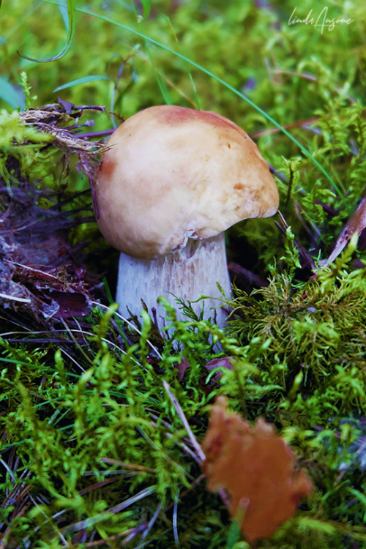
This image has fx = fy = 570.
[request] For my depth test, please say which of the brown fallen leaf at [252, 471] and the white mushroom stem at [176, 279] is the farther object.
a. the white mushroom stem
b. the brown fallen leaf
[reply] a
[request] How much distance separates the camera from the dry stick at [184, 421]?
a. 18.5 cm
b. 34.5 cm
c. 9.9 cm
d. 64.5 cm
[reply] a
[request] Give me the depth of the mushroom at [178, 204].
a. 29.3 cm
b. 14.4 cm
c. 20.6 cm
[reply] c
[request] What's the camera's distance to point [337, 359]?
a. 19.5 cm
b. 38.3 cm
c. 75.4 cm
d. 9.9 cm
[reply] a
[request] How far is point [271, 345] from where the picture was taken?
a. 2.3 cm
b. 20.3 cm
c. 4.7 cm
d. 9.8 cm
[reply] b
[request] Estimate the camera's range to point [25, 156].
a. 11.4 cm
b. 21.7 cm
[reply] b
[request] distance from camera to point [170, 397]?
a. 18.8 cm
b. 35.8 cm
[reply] a
